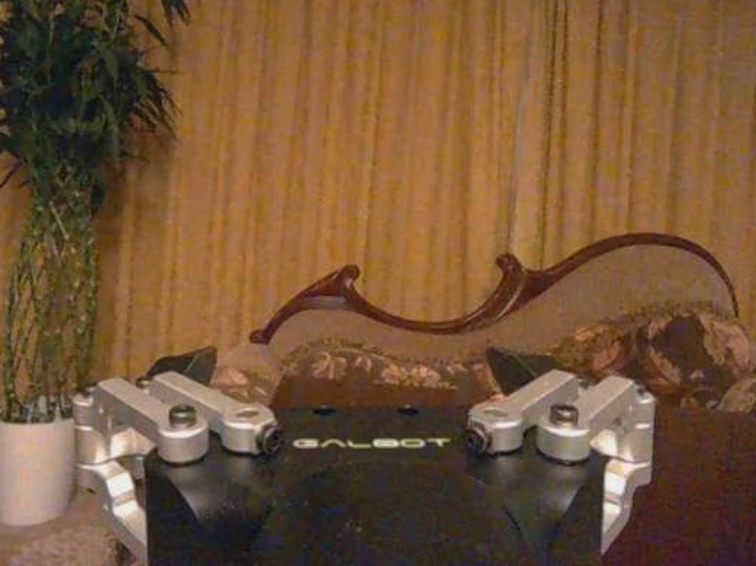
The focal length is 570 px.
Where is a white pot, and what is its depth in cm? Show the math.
Location: (31, 465)
Edge pixels: (30, 423), (35, 524)
Size in the image = √((35 − 30)² + (524 − 423)²) = 101 px
Actual size ≈ 34.6 cm
Depth = focal length × actual size / size in the image = 570 × 34.6 / 101 = 195.3 cm
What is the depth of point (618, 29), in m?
2.54
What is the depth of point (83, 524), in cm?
188.1
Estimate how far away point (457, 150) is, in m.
2.56
